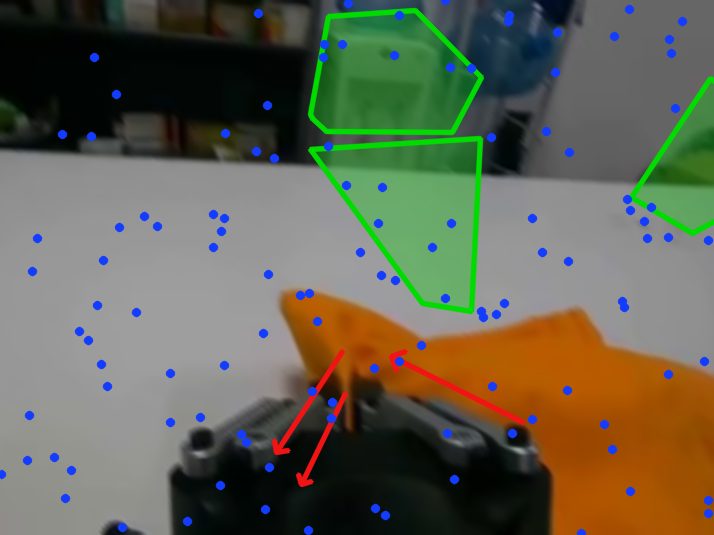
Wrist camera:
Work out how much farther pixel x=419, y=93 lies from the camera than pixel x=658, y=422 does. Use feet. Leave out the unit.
4.0
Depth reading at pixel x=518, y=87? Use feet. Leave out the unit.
5.1
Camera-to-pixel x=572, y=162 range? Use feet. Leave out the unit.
7.3
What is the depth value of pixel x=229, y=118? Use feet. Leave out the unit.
5.7
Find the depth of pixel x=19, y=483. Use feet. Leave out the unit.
0.7
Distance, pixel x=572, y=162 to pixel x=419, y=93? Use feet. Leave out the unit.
3.5
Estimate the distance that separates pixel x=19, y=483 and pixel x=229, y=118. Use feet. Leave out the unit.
5.5
